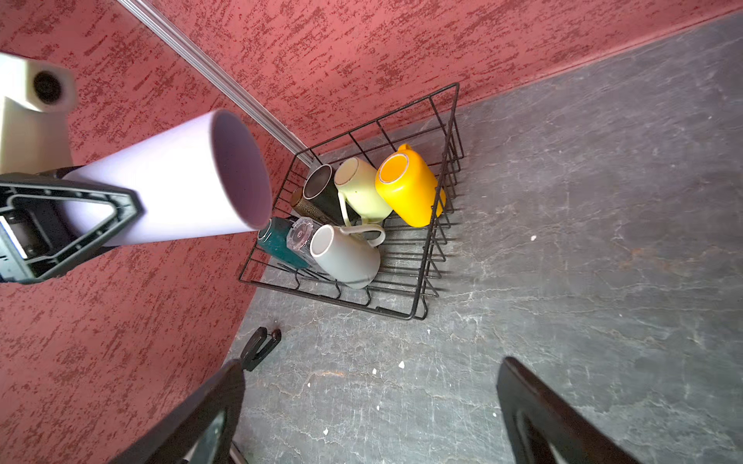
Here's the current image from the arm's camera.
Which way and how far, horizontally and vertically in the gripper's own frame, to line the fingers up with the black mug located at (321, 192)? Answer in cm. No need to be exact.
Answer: Left: 9 centimetres / down: 8 centimetres
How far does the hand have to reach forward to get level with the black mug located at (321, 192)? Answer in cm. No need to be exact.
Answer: Around 40 centimetres
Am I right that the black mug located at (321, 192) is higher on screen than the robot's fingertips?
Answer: Yes
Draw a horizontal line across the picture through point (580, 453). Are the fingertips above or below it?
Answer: Above
